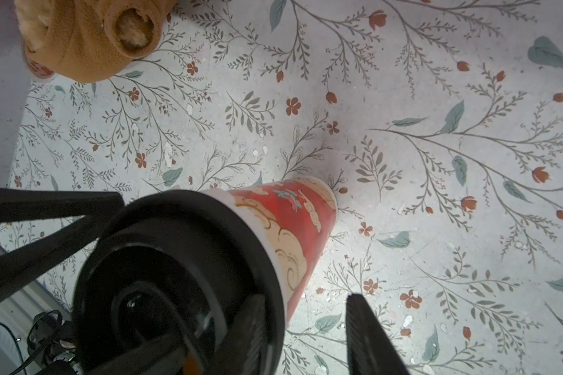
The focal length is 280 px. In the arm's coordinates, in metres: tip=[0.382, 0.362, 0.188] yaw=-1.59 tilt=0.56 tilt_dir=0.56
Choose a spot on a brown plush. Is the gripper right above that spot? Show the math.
Brown plush: at (89, 28)
Spot straight below the gripper: (367, 212)
Error right in the image ~ -0.251 m
Error up in the image ~ 0.160 m
Image right, in the arm's axes = (cos(yaw), sin(yaw)) = (cos(-1.59), sin(-1.59)) = (-0.019, -1.000)
Image up, in the arm's axes = (-sin(yaw), cos(yaw)) = (1.000, -0.019)
Move = error right * image right + error up * image up = -0.251 * (-0.019, -1.000) + 0.160 * (1.000, -0.019) = (0.165, 0.248) m
Target = tip + move = (0.382, 0.362) + (0.165, 0.248) = (0.547, 0.610) m
Length of the move = sqrt(0.165**2 + 0.248**2) = 0.298 m
Lined up (within 0.02 m)? 0.298 >= 0.02, so no
